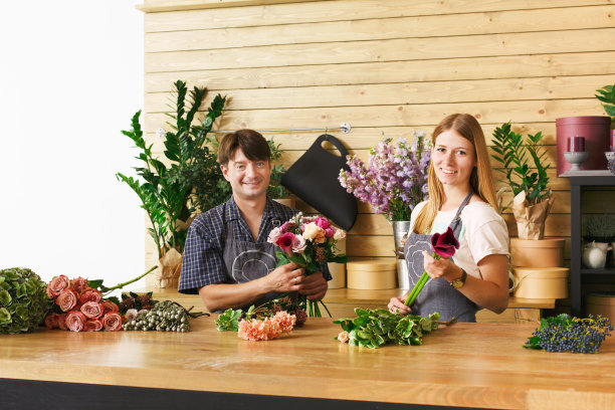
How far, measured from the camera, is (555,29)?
153 inches

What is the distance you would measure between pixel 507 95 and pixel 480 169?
1.79 meters

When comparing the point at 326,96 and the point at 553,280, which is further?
the point at 326,96

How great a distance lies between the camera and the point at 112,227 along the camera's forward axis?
4.79 meters

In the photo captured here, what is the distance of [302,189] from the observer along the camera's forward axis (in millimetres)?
4207

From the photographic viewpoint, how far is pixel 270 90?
434 centimetres

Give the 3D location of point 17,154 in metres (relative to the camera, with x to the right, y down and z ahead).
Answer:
(-2.12, -0.37, 4.97)

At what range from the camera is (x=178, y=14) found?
450cm

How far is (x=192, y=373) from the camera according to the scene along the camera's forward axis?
5.12ft

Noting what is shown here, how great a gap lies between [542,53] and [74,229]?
3.34 m

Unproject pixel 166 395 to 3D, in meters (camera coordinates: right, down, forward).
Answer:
(-0.33, 0.45, 1.60)

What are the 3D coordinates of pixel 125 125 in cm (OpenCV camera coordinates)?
(-127, -56, 474)

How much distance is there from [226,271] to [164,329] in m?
0.63

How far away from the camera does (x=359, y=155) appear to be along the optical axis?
4199 mm

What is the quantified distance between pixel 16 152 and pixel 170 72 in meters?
1.39

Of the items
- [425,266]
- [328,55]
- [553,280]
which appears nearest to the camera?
[425,266]

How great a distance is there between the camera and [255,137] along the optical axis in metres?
2.64

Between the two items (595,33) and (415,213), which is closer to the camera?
(415,213)

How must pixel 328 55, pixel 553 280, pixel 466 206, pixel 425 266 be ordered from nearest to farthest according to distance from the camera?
pixel 425 266 → pixel 466 206 → pixel 553 280 → pixel 328 55

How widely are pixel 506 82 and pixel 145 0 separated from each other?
2.41 meters

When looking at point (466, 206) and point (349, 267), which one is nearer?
point (466, 206)

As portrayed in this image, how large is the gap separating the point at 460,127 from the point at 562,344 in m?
0.88

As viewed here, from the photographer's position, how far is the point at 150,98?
15.0ft
